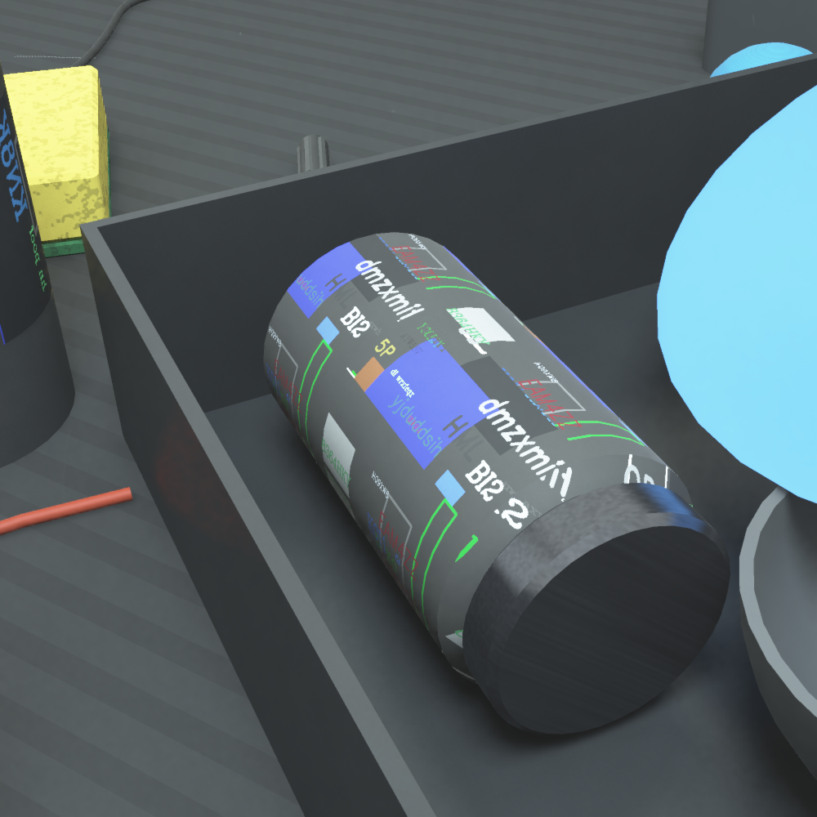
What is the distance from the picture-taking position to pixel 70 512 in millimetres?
382

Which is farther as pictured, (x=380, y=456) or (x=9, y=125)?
(x=9, y=125)

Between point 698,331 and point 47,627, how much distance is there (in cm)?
19.0

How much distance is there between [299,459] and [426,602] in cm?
11.2

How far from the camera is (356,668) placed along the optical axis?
1.077 feet

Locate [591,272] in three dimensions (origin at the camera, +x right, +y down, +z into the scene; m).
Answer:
(0.063, -0.047, 0.456)

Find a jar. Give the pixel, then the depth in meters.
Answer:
[494,485], 0.285 meters

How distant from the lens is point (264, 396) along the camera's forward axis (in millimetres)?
424

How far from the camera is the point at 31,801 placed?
30.3cm

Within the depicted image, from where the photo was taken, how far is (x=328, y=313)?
1.145 ft

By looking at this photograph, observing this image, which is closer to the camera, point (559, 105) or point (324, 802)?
point (324, 802)

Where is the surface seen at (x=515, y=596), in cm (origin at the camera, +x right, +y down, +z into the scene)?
(2.2, 3.9, 27.1)

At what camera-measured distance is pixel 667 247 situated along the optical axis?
1.525ft

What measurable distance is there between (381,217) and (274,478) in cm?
8.7

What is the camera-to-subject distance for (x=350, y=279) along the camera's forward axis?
35.3 cm

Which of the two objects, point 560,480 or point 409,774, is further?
point 560,480

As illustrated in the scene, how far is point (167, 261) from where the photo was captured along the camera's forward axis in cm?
38.4

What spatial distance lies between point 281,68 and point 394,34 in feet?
0.226
